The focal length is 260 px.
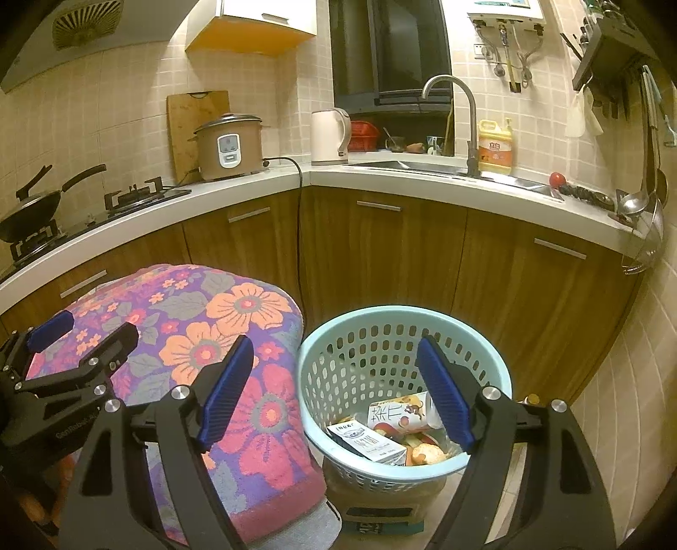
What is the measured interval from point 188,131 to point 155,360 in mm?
1085

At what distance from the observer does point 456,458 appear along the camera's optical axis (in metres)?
0.175

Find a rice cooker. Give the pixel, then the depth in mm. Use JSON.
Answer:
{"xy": [228, 146], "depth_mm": 780}

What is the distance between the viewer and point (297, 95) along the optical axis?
109.7 centimetres

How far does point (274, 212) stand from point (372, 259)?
1.114 feet

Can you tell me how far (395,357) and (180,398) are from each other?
40.2 cm

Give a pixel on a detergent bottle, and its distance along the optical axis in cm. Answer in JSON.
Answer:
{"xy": [495, 148], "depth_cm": 79.5}

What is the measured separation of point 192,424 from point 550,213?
631 mm

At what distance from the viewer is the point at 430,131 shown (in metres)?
1.058

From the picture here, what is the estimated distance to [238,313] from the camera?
12.05 inches

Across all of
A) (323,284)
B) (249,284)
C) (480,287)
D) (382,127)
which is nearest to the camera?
(249,284)

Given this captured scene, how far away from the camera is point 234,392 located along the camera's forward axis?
0.088 metres

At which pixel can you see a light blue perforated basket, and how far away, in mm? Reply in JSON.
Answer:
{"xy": [359, 339], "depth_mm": 401}

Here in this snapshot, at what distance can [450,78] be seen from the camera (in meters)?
0.662

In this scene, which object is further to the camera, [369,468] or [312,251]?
[312,251]

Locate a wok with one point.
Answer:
[29,212]

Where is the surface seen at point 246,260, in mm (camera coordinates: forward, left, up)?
(749, 275, 44)

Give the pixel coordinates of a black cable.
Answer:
(298,220)

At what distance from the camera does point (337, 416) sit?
418 mm

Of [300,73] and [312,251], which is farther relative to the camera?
[300,73]

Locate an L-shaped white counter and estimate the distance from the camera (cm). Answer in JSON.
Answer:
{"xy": [381, 178], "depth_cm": 66.2}

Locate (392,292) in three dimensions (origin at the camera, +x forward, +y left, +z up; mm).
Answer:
(808, -172, -52)

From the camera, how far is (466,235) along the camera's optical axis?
0.580 meters
